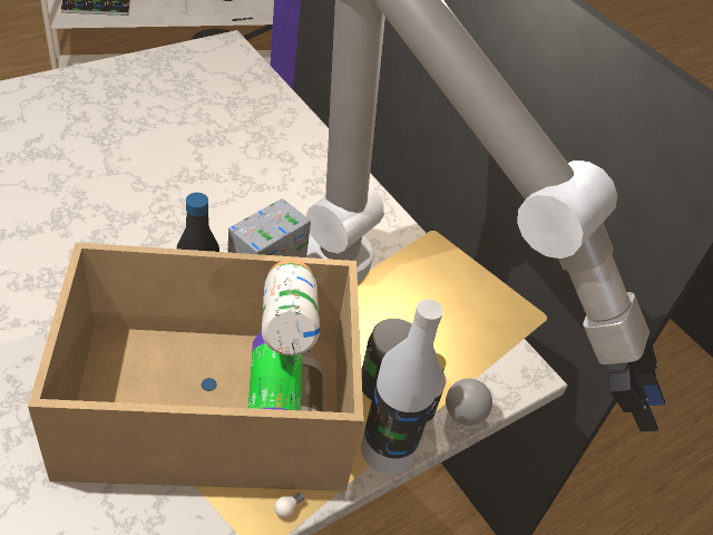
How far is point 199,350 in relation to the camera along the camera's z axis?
3.938 ft

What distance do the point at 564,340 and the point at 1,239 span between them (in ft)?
3.218

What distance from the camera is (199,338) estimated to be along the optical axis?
1.215 meters

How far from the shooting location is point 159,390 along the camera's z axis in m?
1.144

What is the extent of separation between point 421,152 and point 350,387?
0.768 m

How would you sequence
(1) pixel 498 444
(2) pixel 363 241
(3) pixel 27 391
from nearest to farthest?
(3) pixel 27 391, (2) pixel 363 241, (1) pixel 498 444

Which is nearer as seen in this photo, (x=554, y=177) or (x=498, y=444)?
(x=554, y=177)

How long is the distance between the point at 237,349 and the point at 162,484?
0.237 m

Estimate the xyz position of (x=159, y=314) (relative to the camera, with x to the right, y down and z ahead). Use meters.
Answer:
(-0.287, 0.069, 1.188)

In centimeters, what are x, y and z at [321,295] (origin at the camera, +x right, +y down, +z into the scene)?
(-5.0, 4.1, 116.9)

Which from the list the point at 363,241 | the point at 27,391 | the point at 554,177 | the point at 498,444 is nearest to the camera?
the point at 554,177

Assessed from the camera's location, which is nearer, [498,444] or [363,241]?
[363,241]

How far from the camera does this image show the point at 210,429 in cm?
95.9

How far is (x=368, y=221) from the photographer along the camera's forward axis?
4.156 ft

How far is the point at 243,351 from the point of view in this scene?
120.9cm

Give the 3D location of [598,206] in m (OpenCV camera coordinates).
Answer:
(0.285, -0.071, 0.956)

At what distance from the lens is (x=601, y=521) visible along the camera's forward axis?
198.9 centimetres

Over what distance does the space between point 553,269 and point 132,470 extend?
801 millimetres

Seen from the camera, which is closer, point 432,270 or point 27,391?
point 27,391

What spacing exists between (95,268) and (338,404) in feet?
1.262

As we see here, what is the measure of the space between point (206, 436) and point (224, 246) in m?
0.454

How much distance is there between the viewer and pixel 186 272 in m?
1.124

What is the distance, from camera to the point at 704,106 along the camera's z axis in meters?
1.084
